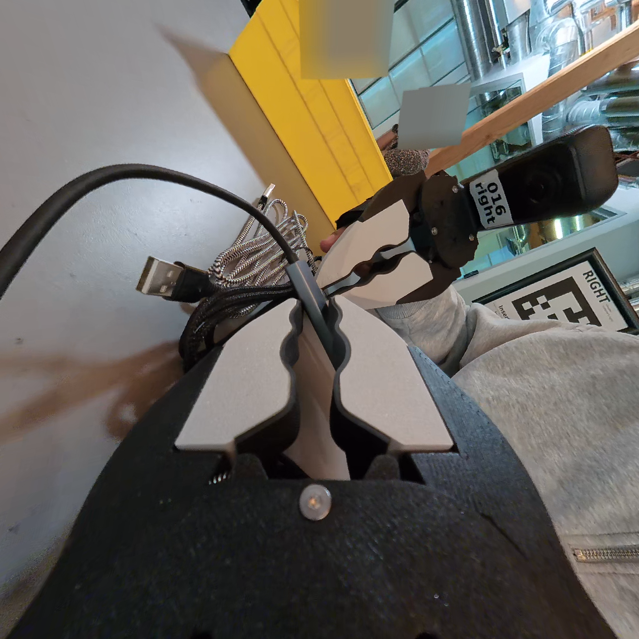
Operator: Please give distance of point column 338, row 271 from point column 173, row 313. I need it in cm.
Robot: 9.6 cm
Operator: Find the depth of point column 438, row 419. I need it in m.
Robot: 0.069 m
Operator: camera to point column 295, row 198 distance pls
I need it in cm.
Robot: 32.1 cm
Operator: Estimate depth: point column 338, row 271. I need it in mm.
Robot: 171 mm
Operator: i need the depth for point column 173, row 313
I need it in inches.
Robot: 5.0 in
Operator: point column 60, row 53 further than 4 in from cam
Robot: yes
